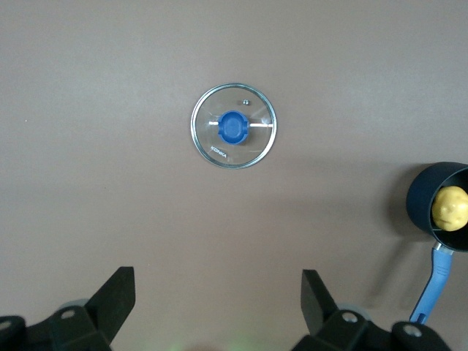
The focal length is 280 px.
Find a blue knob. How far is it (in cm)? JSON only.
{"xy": [232, 123], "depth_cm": 51.9}
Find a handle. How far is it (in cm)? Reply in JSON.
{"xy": [442, 254], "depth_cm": 54.7}
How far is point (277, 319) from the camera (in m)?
0.664
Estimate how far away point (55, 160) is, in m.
0.592
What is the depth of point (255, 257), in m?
0.633
